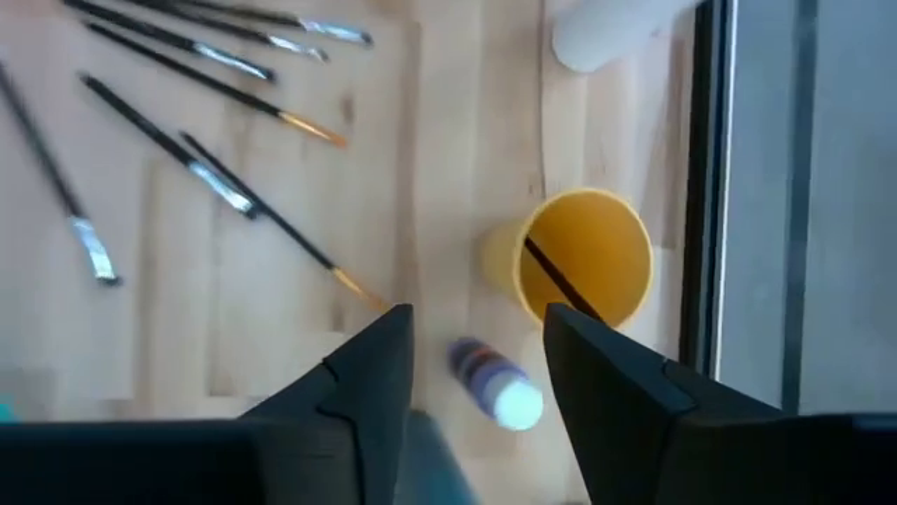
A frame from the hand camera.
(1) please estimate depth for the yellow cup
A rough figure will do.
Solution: About 28 centimetres.
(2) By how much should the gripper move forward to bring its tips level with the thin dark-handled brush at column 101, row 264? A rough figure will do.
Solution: 17 centimetres.
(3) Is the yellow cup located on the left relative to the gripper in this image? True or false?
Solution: false
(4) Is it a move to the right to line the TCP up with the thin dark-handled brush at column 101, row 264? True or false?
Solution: false
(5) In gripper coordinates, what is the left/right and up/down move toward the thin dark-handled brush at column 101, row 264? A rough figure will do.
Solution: 23 centimetres left; 5 centimetres down.
